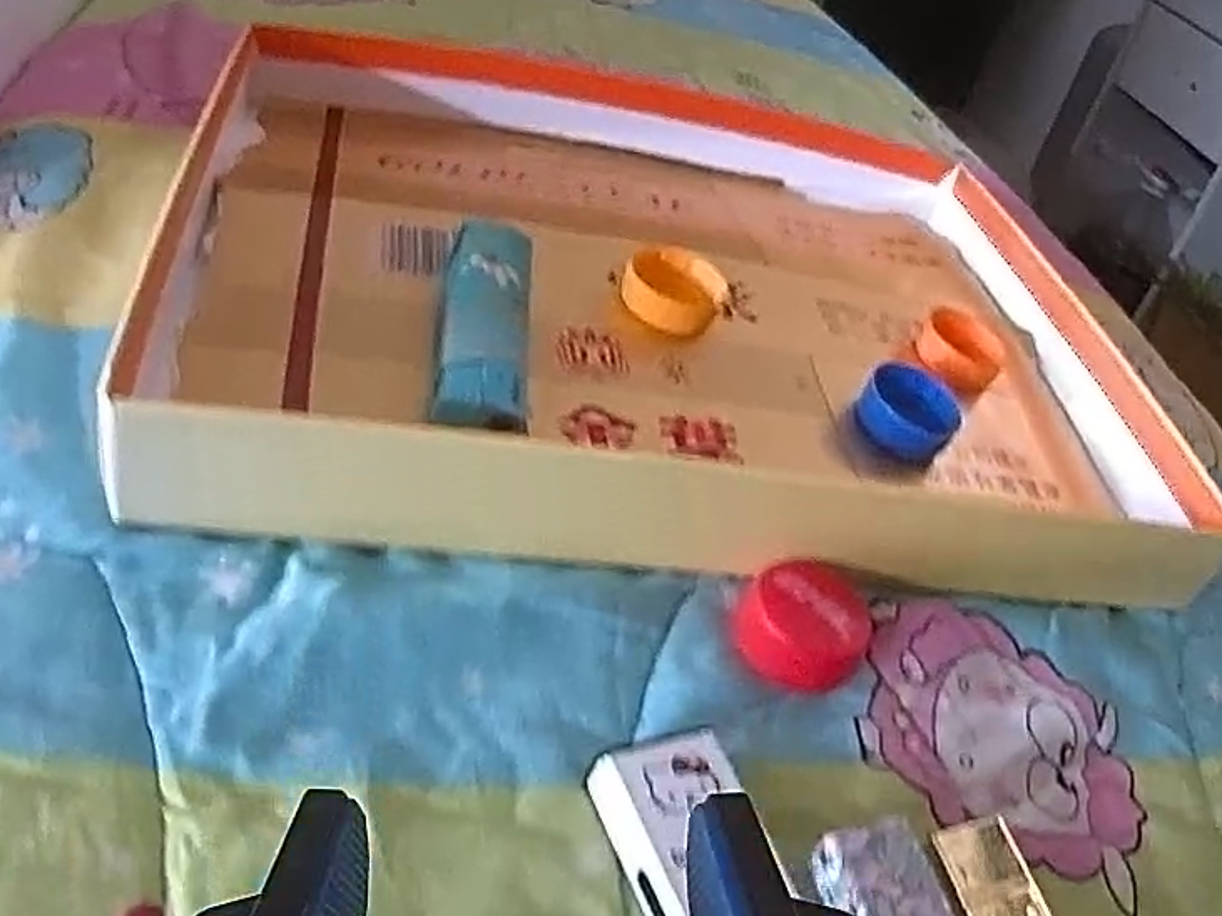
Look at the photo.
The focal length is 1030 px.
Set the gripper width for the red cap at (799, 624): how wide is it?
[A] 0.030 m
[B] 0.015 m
A
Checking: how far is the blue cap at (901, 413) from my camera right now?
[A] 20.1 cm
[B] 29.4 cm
B
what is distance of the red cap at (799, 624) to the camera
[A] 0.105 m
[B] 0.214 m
B
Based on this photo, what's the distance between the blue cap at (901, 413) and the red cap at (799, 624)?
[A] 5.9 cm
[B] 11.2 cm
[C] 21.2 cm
B
